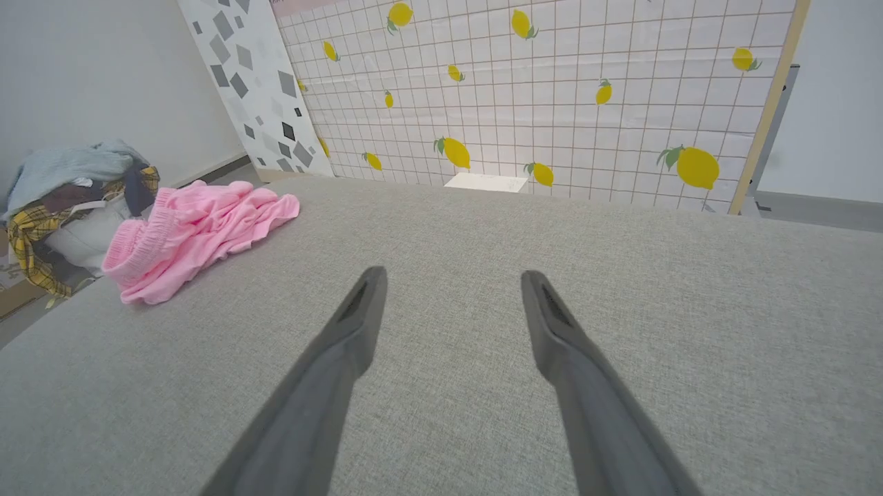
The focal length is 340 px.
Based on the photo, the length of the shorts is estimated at 16.9 centimetres.
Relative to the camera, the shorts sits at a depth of 36.7 centimetres.
